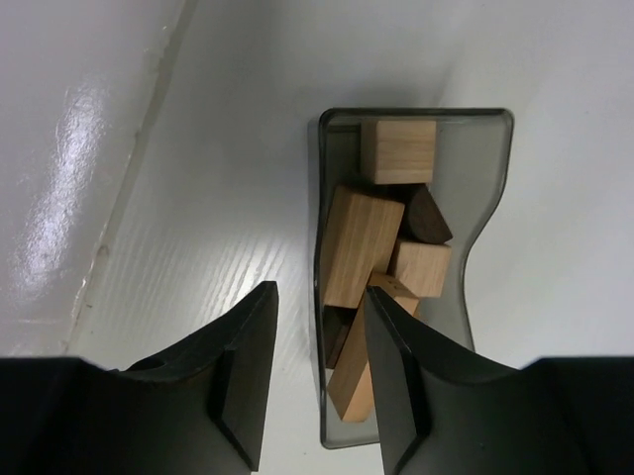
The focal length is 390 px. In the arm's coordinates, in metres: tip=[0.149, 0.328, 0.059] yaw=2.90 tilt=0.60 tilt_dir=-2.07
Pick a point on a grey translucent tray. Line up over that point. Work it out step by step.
Grey translucent tray: pixel (484, 199)
Where the gripper would land: (294, 243)
Offset right in the picture ≈ 0.115 m
Offset up in the picture ≈ 0.022 m
Picture right, in the arm's axes = (cos(yaw), sin(yaw)) = (cos(2.90), sin(2.90)) = (-0.971, 0.239)
Picture up, in the arm's axes = (-sin(yaw), cos(yaw)) = (-0.239, -0.971)
Move = offset right × picture right + offset up × picture up = 0.115 × (-0.971, 0.239) + 0.022 × (-0.239, -0.971) = (-0.117, 0.006) m
Target = tip + move = (0.149, 0.328) + (-0.117, 0.006) = (0.032, 0.334) m
Distance to move = √((-0.117)² + 0.006²) = 0.117 m
Lined up before the move (within 0.02 m)? 0.117 ≥ 0.02, so no
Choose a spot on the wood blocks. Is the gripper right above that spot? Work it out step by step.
Wood blocks: pixel (362, 245)
Where the gripper would land: (294, 243)
Offset right in the picture ≈ 0.030 m
Offset up in the picture ≈ 0.006 m
Picture right, in the arm's axes = (cos(yaw), sin(yaw)) = (cos(2.90), sin(2.90)) = (-0.971, 0.239)
Picture up, in the arm's axes = (-sin(yaw), cos(yaw)) = (-0.239, -0.971)
Move = offset right × picture right + offset up × picture up = 0.030 × (-0.971, 0.239) + 0.006 × (-0.239, -0.971) = (-0.031, 0.001) m
Target = tip + move = (0.149, 0.328) + (-0.031, 0.001) = (0.118, 0.329) m
Distance to move = √((-0.031)² + 0.001²) = 0.031 m
Lined up (within 0.02 m)? 0.031 ≥ 0.02, so no
